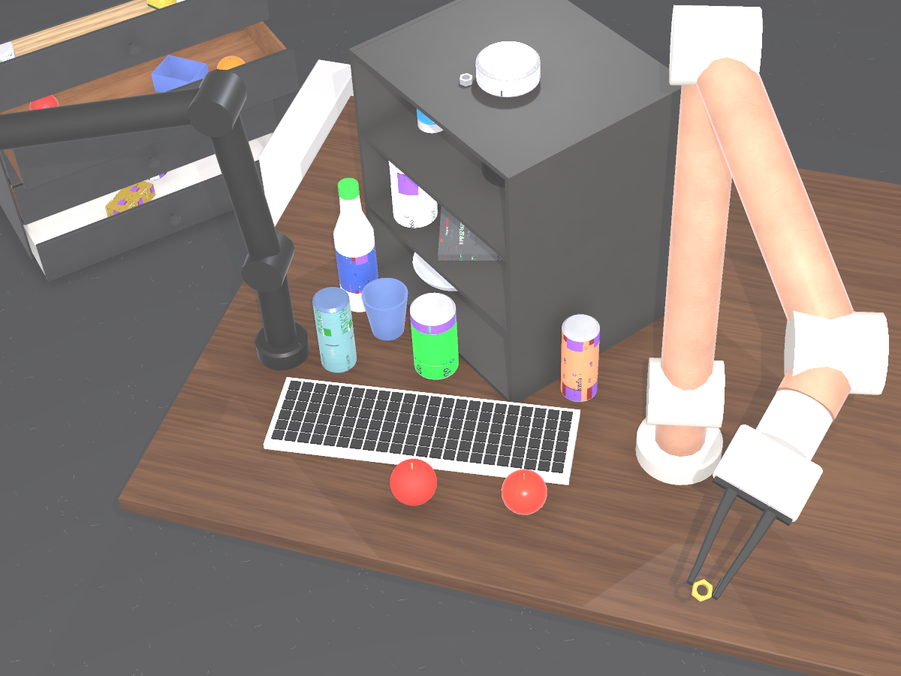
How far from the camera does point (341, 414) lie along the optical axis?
2165 mm

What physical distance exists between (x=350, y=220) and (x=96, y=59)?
1501 millimetres

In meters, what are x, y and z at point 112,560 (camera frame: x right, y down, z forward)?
(-0.713, 0.469, 3.189)

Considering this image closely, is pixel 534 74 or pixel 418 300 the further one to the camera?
pixel 418 300

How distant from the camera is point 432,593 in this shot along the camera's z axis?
3.101m

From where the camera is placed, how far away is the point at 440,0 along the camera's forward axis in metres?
4.588

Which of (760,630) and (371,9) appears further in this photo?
(371,9)

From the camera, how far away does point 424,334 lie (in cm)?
215.6

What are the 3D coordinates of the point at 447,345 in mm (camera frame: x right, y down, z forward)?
(-5, 11, 2178)

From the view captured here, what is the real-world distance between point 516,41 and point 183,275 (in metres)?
1.889

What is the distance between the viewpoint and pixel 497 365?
2.232 m

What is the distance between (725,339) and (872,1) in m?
2.589

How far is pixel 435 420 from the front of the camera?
7.054 feet

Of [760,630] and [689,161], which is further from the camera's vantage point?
[760,630]

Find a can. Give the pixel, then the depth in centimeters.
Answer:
(507,69), 197.5 centimeters

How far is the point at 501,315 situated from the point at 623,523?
1.091 feet

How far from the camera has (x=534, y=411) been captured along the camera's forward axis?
7.079ft

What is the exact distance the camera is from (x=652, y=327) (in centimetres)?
228.4
